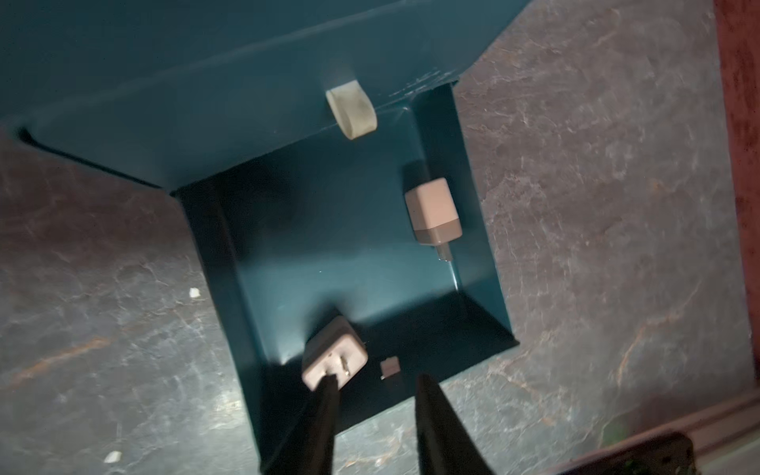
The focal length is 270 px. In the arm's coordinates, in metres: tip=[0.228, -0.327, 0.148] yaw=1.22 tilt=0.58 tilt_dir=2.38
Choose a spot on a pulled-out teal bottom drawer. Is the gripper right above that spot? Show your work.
Pulled-out teal bottom drawer: at (310, 249)
Spot straight below the gripper: (337, 309)
Gap right in the image ≈ -0.023 m
Gap up in the image ≈ 0.048 m
Image right, in the arm's axes = (cos(yaw), sin(yaw)) = (cos(1.22), sin(1.22)) = (0.344, 0.939)
Image up, in the arm's axes = (-sin(yaw), cos(yaw)) = (-0.939, 0.344)
Move = gap right × image right + gap up × image up = -0.023 × (0.344, 0.939) + 0.048 × (-0.939, 0.344) = (-0.053, -0.005) m
Goal = tip + move = (0.228, -0.327) + (-0.053, -0.005) = (0.175, -0.332) m
Distance to move = √((-0.053)² + (-0.005)²) = 0.053 m
Lined up (within 0.02 m)? 0.053 ≥ 0.02, so no
